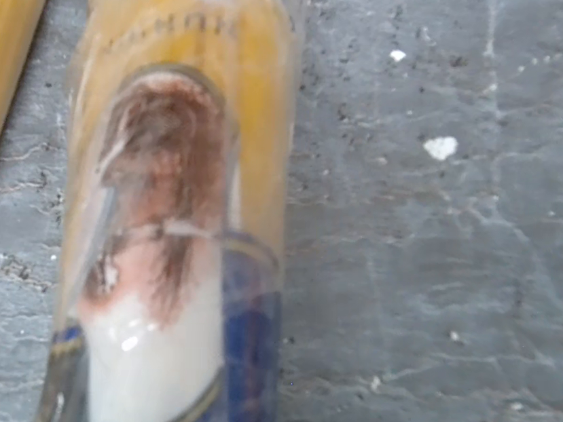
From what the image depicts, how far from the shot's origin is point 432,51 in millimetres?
148

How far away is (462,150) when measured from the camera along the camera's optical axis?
139mm

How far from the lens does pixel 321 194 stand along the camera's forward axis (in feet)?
0.419

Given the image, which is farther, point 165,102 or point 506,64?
point 506,64

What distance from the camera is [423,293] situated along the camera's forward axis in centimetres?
12.4

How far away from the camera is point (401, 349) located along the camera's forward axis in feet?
0.386

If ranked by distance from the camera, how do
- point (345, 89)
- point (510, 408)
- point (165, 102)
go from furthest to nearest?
point (345, 89)
point (510, 408)
point (165, 102)

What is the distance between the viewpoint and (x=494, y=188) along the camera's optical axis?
0.447ft

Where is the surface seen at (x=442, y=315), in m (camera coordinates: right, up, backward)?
(0.035, -0.024, -0.122)

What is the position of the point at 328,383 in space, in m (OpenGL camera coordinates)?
(0.010, -0.038, -0.112)

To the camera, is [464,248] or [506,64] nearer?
[464,248]

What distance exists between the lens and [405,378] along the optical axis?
116 mm

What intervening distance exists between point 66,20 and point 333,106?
8.3cm

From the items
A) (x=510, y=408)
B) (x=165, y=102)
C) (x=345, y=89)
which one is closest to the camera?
(x=165, y=102)

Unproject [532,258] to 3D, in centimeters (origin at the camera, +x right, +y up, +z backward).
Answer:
(5.5, -1.2, -13.2)

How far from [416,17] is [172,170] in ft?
0.344

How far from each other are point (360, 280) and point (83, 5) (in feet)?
0.362

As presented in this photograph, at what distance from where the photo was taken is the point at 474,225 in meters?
0.132

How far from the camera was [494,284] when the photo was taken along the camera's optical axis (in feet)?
0.418

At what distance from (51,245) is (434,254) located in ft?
0.315

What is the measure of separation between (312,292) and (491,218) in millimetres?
47

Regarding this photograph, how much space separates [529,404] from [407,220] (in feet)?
0.148

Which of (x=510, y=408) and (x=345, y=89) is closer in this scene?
(x=510, y=408)
